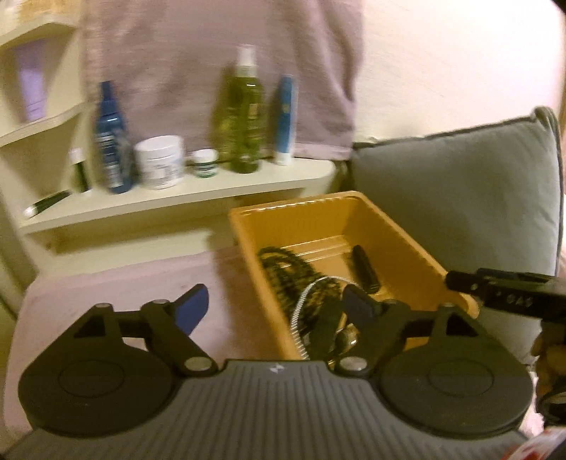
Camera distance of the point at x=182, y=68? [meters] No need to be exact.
approximately 0.29 meters
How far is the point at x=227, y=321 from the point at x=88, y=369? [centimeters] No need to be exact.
approximately 24 centimeters
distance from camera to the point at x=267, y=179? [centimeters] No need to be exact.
approximately 36 centimeters
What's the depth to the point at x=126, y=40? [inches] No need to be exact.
approximately 9 inches
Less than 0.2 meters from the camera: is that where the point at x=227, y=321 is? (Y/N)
N
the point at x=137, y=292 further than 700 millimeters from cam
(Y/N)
N
